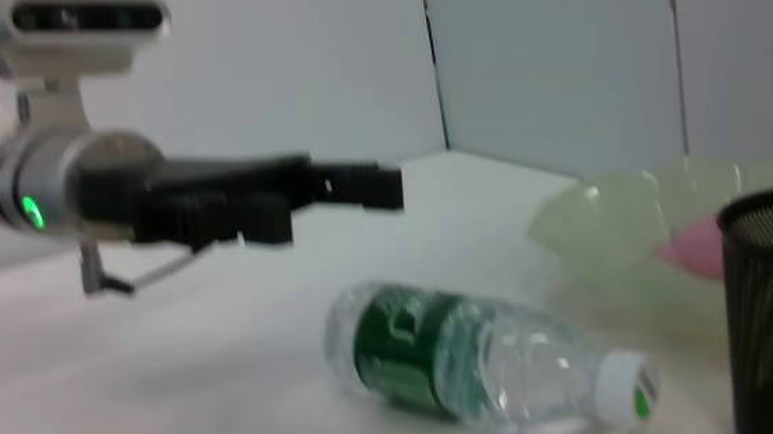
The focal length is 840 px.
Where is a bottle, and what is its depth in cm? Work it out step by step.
Location: (482, 362)
Endpoints: (480, 428), (502, 302)
Size in pixels = sqrt((502 - 480)^2 + (428 - 302)^2) = 128 px
Actual size ≈ 6.1 cm
Depth = focal length * actual size / size in pixels = 840 * 6.1 / 128 = 40.0 cm
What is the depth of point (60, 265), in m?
0.784
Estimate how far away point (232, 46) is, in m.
0.891
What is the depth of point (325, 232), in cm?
77.4
